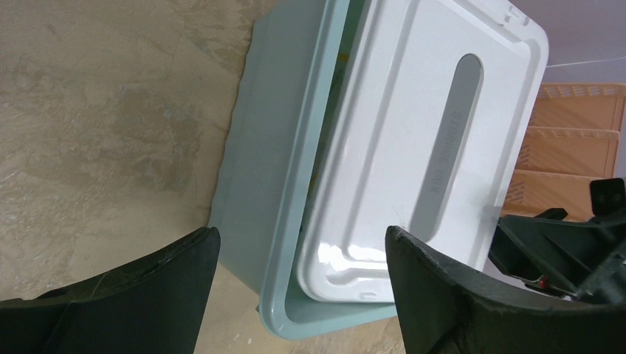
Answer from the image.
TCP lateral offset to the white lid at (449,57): Right 0.113 m
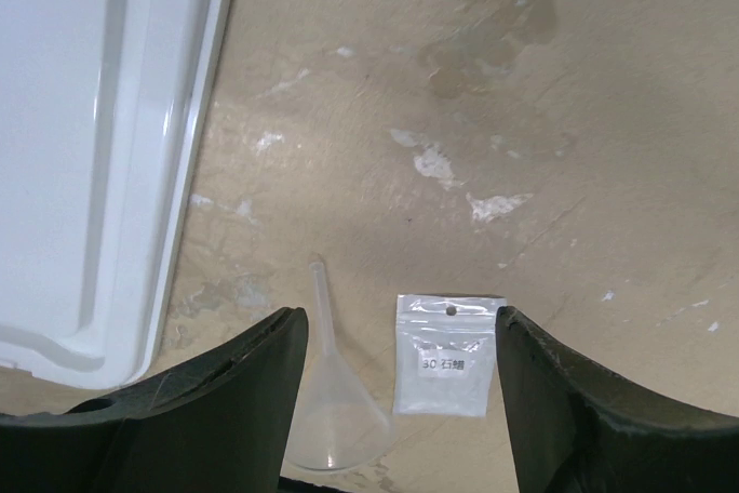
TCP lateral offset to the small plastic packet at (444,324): Right 0.019 m
